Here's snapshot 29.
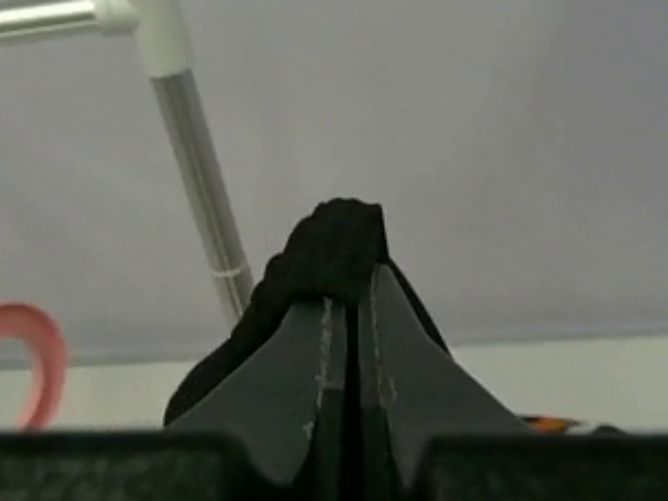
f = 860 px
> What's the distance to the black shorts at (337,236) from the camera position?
0.145 m from the camera.
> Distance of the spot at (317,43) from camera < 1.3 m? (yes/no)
yes
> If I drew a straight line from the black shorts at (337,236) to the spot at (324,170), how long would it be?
Looks like 0.652 m.
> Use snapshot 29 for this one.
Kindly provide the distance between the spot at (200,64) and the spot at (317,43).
Roughly 0.102 m in a straight line.
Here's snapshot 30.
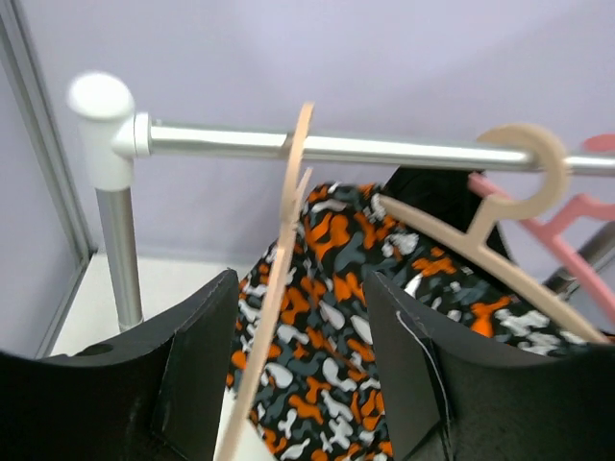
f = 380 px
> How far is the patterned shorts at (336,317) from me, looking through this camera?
It's roughly 0.505 m from the lens.
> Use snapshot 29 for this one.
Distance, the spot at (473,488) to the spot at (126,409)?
Looks like 0.888 m.
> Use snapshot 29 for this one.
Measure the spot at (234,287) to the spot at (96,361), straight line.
They're about 0.510 m apart.
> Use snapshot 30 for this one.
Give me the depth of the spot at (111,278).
0.291 m from the camera.
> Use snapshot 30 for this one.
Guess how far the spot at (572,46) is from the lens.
Roughly 0.551 m.
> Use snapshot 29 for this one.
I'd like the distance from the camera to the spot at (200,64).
Around 0.724 m.
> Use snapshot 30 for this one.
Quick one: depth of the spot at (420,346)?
Somewhere near 0.082 m.
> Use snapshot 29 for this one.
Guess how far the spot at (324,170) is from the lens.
The spot at (324,170) sits about 0.793 m away.
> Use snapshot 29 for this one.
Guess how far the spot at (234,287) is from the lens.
I'd estimate 0.482 m.
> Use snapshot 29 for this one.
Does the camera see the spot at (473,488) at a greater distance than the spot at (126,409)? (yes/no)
no
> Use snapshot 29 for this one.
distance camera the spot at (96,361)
Maybe 0.941 m.
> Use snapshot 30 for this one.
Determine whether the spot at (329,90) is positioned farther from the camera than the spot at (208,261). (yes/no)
no
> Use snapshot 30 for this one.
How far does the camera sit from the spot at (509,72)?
Estimated at 0.572 m.
